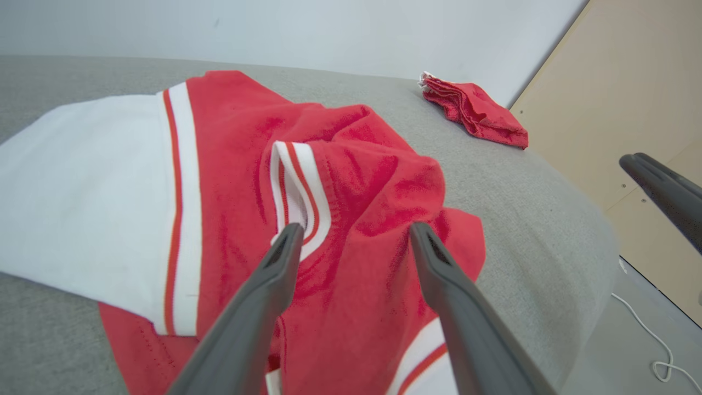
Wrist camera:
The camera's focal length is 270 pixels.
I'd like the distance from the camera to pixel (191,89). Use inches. The depth is 6.7 in.
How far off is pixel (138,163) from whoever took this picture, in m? Approximately 0.139 m.
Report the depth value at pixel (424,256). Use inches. Close to 3.5 in.
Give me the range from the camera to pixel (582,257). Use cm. Pixel (582,257) sits about 30.1 cm away.
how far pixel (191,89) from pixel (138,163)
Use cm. Looks like 6.3 cm.
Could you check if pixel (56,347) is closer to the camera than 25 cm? yes
